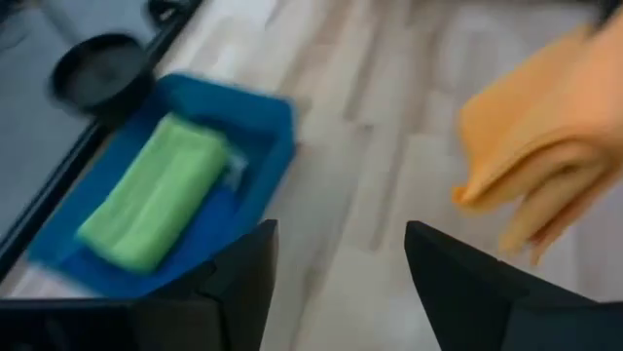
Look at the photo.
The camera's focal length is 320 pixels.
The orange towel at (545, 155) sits 13 centimeters from the camera.
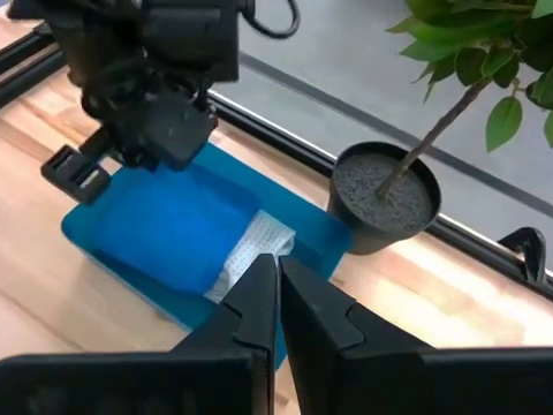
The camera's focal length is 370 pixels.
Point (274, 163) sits 53 centimeters from the camera.
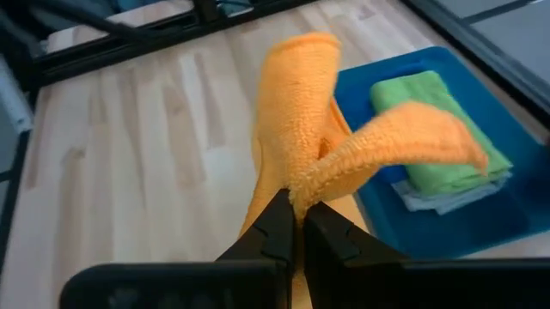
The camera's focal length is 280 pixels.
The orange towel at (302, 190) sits 9 centimeters from the camera.
